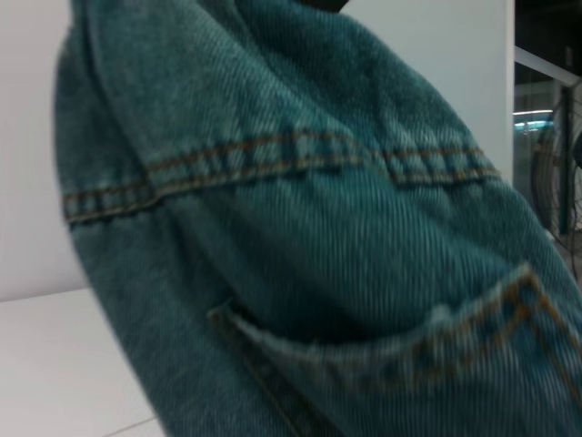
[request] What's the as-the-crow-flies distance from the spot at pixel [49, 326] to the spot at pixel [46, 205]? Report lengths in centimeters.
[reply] 32.1
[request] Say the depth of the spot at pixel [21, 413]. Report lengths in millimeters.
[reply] 505
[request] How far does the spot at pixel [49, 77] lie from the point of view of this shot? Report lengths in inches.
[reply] 41.6
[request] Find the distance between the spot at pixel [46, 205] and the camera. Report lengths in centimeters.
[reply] 105.0
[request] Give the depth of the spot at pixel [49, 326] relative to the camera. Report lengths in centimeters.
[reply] 80.8
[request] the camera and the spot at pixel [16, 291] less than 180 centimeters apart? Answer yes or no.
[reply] Yes
